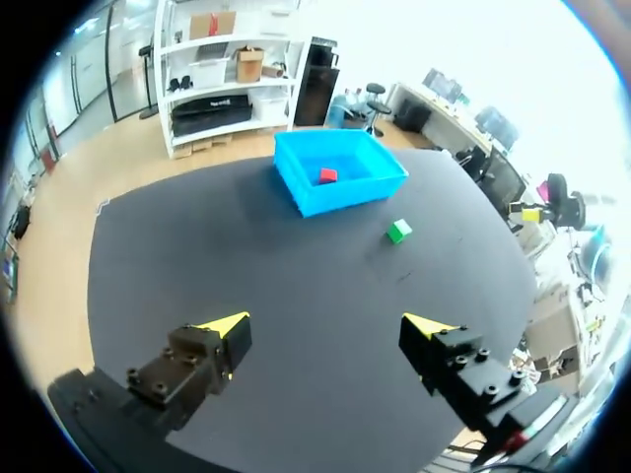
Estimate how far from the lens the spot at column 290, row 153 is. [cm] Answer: From the viewpoint of this photo, the spot at column 290, row 153 is 32.2 cm away.
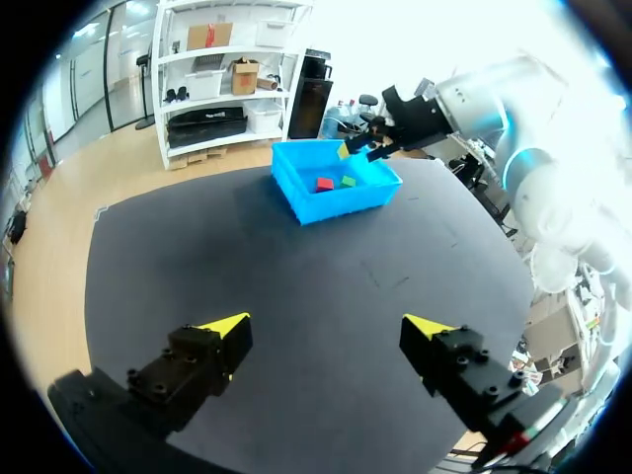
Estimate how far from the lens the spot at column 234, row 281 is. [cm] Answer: From the viewpoint of this photo, the spot at column 234, row 281 is 26.6 cm away.
